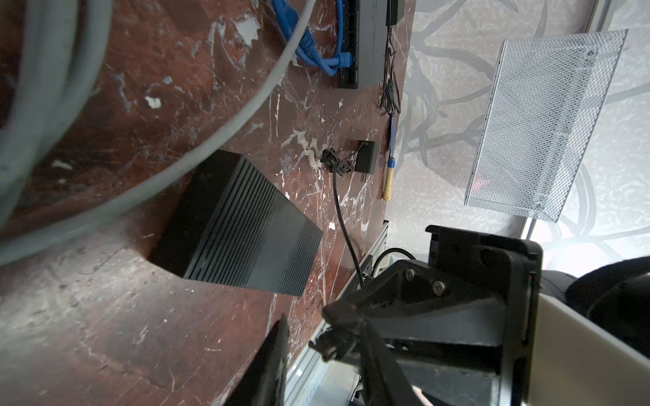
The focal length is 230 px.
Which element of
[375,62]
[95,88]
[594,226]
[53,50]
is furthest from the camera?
[594,226]

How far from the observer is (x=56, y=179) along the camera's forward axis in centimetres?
8.4

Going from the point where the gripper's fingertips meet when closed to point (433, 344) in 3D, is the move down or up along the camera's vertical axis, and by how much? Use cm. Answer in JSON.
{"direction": "down", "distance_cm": 1.8}

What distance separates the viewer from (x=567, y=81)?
1.615 feet

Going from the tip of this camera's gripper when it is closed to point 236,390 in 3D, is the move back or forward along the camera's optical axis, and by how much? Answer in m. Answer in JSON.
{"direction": "back", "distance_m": 0.033}

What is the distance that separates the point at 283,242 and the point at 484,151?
2.023 feet

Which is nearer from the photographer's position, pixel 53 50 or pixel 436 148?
pixel 53 50

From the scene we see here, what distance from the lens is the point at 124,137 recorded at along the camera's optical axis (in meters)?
0.100

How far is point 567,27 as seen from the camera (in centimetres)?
51.6

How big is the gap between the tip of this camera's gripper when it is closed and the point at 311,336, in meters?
0.285

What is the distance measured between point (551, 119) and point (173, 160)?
73.5 centimetres

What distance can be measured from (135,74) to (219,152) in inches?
1.83

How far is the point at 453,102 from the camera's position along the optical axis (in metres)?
0.632

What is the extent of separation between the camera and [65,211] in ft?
0.289

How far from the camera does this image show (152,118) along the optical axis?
0.109m

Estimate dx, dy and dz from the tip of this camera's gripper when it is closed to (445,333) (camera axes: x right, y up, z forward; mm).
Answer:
(55, -4, 7)

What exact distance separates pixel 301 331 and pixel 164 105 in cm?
29.0

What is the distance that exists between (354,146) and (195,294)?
285 mm

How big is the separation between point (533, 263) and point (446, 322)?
54mm

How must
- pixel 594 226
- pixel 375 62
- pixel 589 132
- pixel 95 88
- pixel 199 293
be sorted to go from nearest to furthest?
1. pixel 95 88
2. pixel 199 293
3. pixel 375 62
4. pixel 589 132
5. pixel 594 226

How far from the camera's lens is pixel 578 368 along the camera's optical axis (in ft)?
0.303

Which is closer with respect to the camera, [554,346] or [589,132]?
[554,346]

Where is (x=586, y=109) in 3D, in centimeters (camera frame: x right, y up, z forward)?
(56.4, 18.7, 48.9)

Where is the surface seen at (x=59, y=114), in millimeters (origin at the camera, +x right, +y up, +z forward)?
(-86, 27, 74)

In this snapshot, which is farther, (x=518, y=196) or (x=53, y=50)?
(x=518, y=196)

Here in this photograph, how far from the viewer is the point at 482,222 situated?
668mm

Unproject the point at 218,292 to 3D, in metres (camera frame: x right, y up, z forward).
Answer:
(-0.076, -0.061, 0.165)
